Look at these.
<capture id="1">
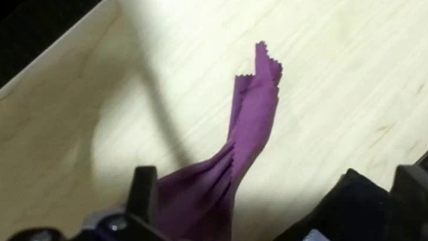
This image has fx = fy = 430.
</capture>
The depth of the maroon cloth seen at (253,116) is 30.9 centimeters.
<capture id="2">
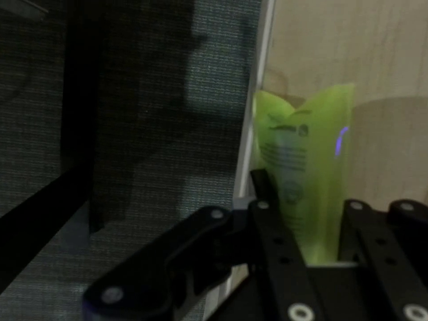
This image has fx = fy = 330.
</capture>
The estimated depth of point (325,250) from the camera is 12.8 centimeters.
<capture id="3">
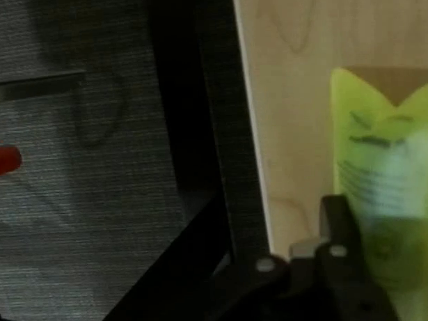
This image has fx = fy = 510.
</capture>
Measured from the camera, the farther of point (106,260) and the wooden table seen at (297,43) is point (106,260).
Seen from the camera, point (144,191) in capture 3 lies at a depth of 111.4 centimeters.
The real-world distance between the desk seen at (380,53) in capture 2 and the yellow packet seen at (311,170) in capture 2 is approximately 8.3 centimeters.
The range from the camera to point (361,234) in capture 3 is 14.4 centimeters.
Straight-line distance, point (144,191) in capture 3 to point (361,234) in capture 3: 98.9 centimeters.
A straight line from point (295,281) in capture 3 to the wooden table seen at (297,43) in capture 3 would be 8.1 centimeters long.
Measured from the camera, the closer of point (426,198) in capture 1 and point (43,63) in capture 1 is point (426,198) in capture 1.
